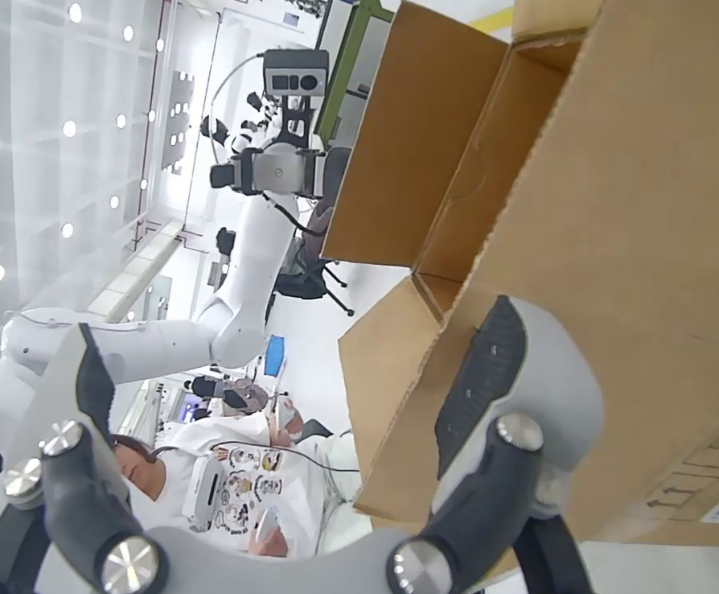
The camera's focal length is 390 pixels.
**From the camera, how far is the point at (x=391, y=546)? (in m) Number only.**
0.061

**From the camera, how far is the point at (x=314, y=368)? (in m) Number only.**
3.508

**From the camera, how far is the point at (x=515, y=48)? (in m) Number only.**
0.352

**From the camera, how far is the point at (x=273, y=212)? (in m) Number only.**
0.538

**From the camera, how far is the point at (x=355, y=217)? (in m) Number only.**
0.406

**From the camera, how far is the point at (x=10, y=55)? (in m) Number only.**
3.431

